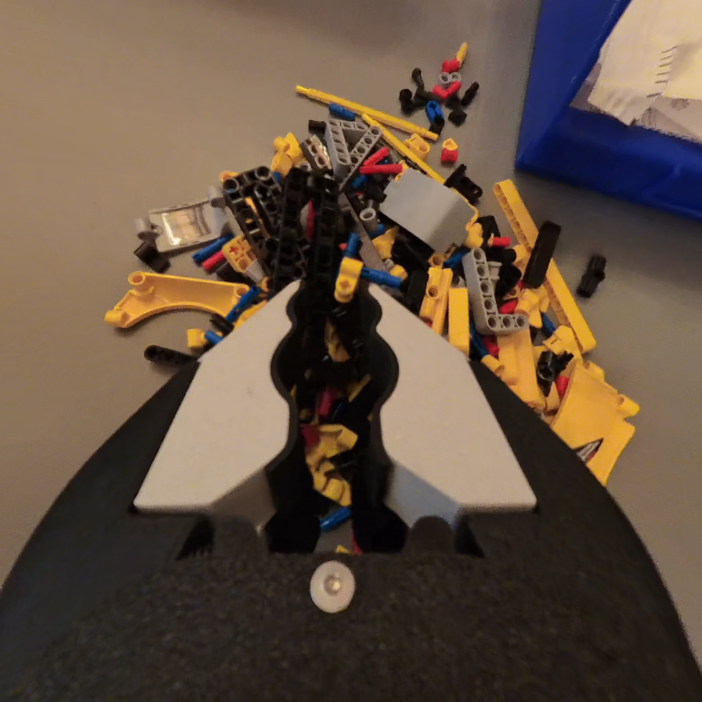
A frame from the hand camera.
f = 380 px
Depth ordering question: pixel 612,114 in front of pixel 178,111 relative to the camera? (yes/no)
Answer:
yes
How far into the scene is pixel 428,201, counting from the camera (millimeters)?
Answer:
165 mm
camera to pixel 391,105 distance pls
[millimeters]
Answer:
218 mm
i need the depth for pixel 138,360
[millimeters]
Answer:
174 mm
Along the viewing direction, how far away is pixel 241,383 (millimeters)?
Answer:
88 mm
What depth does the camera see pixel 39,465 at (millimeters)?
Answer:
161 mm
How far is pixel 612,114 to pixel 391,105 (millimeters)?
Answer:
115 mm
